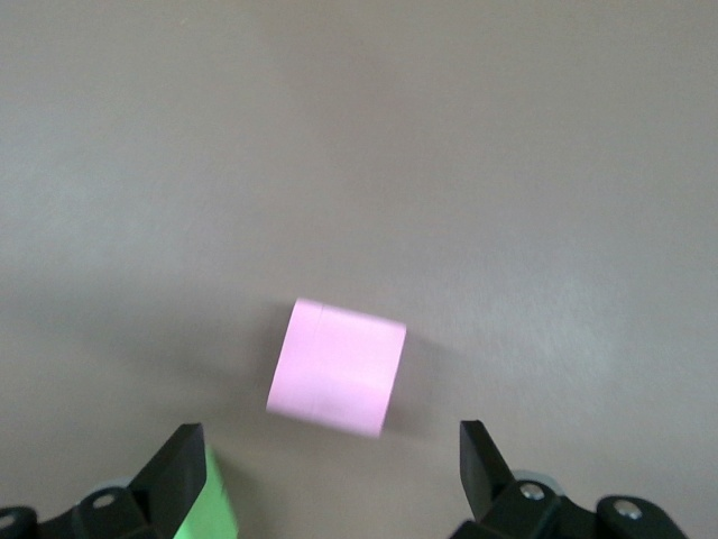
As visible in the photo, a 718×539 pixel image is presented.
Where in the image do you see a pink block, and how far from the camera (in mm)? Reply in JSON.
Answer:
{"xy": [336, 366], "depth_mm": 234}

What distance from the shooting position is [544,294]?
29.4cm

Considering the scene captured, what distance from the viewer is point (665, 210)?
29.9 cm

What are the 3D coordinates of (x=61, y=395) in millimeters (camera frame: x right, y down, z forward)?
(-203, 84, 290)

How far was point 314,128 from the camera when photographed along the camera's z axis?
31.0cm

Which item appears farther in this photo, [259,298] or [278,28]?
[278,28]

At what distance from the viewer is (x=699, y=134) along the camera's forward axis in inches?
11.99

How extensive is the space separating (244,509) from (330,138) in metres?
0.256

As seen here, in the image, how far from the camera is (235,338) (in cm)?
29.4

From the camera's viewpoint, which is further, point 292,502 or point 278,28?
point 278,28

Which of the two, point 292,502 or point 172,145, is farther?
point 172,145

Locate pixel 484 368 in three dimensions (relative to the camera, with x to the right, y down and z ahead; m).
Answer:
(0.081, 0.065, 0.289)

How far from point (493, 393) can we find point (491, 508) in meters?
0.197

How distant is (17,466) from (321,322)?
23.4 cm

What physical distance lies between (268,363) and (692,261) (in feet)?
0.976

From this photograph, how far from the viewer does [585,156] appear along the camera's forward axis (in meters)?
0.304

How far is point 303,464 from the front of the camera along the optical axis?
28.3cm

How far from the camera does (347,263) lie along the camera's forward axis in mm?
299
